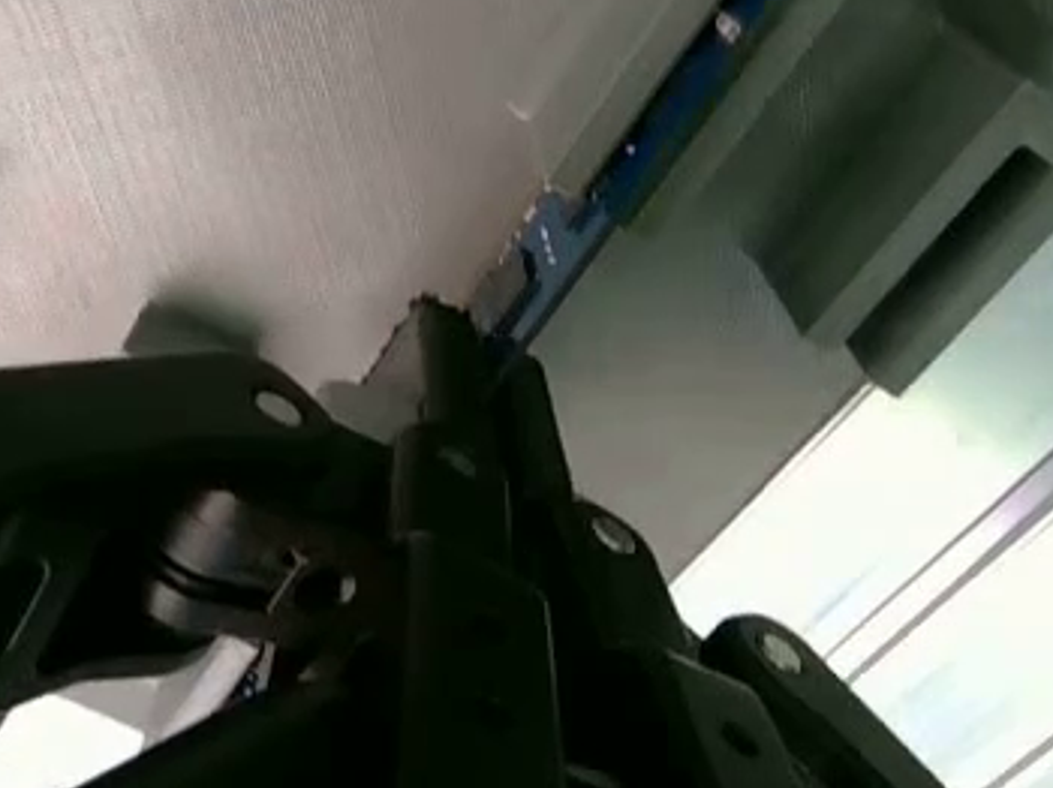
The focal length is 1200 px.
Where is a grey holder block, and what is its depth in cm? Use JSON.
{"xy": [976, 163], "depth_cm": 12.5}
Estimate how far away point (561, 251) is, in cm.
13.9
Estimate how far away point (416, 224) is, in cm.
15.8
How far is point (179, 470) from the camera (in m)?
0.104
